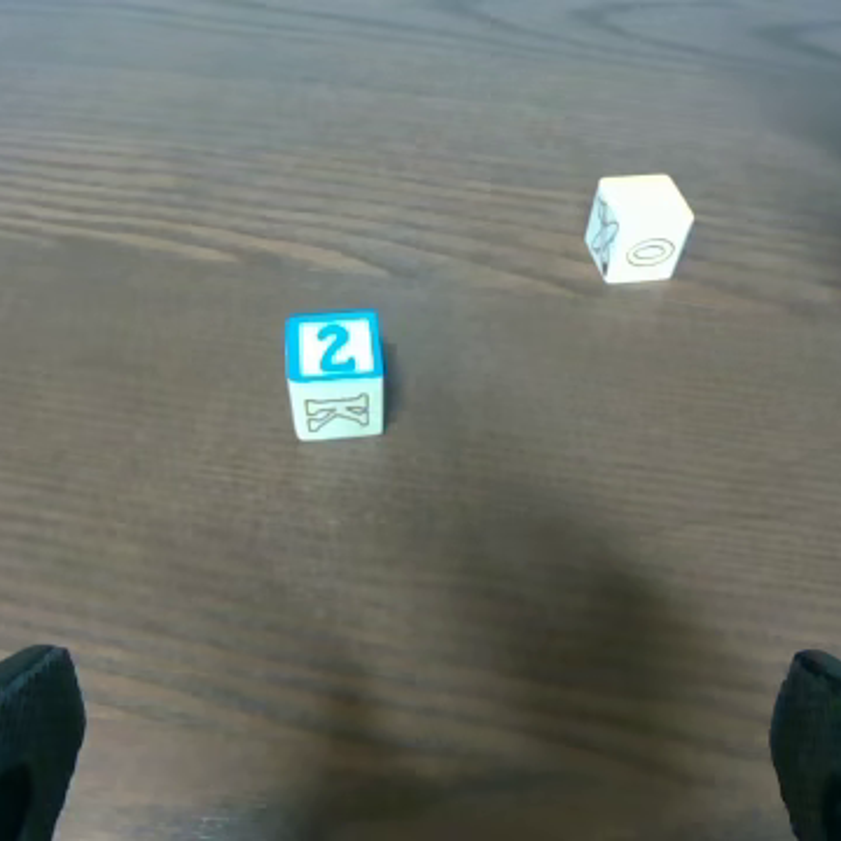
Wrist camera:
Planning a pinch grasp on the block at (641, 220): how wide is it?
Around 4.0 centimeters, I'd say.
